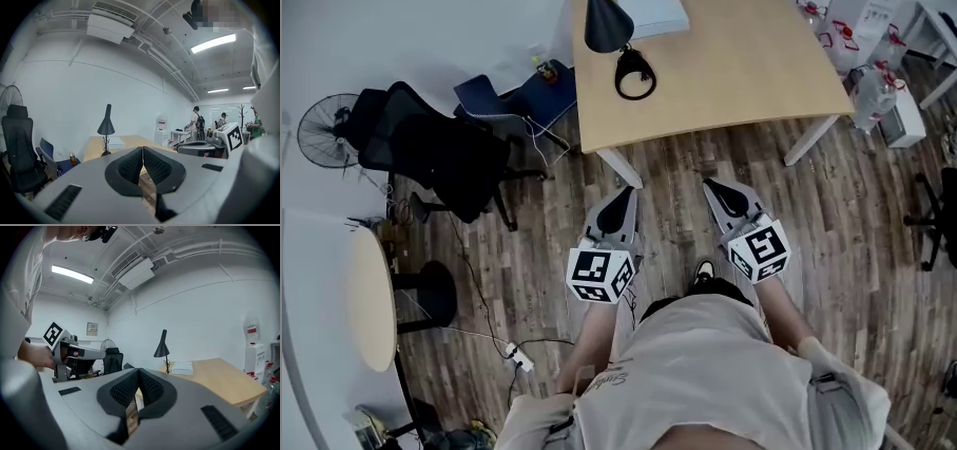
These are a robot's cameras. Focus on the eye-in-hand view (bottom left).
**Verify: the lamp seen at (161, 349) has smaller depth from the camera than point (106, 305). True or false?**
True.

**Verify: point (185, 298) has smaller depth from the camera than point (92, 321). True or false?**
True.

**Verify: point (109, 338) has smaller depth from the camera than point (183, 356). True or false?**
False.

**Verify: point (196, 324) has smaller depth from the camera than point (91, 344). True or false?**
True.

